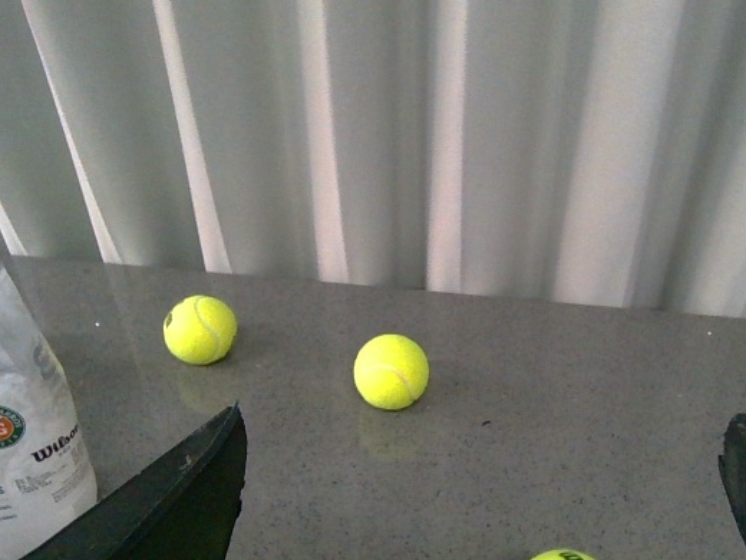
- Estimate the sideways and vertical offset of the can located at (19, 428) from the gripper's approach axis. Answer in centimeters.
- The gripper should go 23.9 cm left and 15.4 cm down.
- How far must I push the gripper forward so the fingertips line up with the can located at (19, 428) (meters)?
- 0.163 m in the pointing direction.
